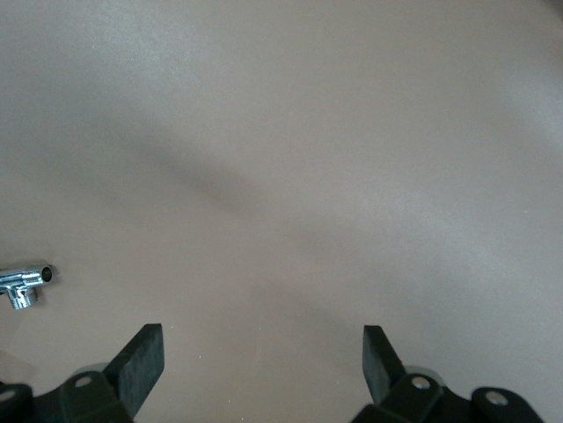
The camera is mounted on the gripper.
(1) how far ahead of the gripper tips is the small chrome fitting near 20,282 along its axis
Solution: Approx. 14.6 cm.
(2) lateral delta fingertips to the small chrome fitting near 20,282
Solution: 23.2 cm to the left, roughly.
